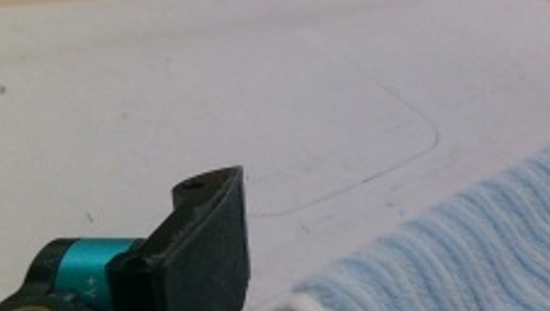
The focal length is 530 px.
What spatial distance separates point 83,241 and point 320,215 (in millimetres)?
150

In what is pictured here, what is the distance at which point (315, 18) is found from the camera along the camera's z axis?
405 millimetres

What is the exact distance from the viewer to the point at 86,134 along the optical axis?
25.7 centimetres

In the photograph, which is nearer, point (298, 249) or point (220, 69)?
point (298, 249)

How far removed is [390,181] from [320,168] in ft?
0.115

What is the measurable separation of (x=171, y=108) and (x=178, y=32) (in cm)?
8.9

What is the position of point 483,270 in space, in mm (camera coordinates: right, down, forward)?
(86, 48, 207)

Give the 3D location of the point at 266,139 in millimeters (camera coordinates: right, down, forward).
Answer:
(-3, -8, 269)

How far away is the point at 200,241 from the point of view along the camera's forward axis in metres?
0.081

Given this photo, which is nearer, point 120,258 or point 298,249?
point 120,258

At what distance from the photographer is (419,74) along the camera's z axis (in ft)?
1.152

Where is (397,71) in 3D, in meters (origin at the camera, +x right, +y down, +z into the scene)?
(0.083, -0.057, 0.351)

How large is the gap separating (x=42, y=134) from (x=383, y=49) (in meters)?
0.227

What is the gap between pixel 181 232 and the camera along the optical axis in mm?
78

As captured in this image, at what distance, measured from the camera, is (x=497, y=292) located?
200 mm

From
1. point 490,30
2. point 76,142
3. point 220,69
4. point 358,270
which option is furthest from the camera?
point 490,30

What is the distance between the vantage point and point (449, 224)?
0.222m

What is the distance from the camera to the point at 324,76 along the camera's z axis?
0.331 metres

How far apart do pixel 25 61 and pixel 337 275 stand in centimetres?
21.0

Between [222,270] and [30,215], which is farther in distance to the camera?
[30,215]

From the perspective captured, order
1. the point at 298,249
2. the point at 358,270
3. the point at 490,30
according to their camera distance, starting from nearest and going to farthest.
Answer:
1. the point at 358,270
2. the point at 298,249
3. the point at 490,30

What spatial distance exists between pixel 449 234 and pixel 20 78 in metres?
0.221

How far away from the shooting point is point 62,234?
0.679 feet
